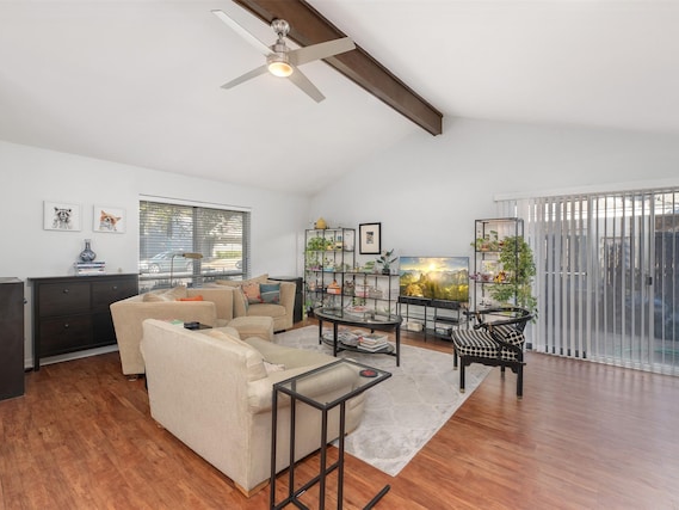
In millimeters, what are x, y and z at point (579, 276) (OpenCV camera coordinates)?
(2978, 267, 4186)

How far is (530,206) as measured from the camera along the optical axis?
15.0ft

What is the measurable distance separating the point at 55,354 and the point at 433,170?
18.7 ft

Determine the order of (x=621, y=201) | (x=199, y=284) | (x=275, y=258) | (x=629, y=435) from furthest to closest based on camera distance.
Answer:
(x=275, y=258)
(x=199, y=284)
(x=621, y=201)
(x=629, y=435)

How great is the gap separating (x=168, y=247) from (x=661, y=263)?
21.0 feet

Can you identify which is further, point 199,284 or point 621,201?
point 199,284

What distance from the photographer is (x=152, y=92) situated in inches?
135

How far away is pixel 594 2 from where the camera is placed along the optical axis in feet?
6.20

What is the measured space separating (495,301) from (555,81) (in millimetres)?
2943

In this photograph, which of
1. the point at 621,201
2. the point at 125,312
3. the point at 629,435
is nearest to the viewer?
the point at 629,435

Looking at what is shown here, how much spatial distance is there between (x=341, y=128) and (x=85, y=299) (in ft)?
13.5

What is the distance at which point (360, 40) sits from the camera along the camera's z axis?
3.15 m

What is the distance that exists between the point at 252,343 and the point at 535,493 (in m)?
2.32

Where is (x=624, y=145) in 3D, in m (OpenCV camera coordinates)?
(3.36, -1.29, 3.97)

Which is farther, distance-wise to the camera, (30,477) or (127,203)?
(127,203)

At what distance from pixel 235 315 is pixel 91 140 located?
111 inches

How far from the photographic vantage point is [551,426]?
260 cm

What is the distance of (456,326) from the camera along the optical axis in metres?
5.15

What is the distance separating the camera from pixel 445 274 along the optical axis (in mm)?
5208

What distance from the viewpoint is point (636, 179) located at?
3.88 meters

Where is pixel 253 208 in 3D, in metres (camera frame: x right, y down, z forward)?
(-1.62, -0.87, 6.25)

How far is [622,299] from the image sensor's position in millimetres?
3939

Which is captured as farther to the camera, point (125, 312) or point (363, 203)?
point (363, 203)
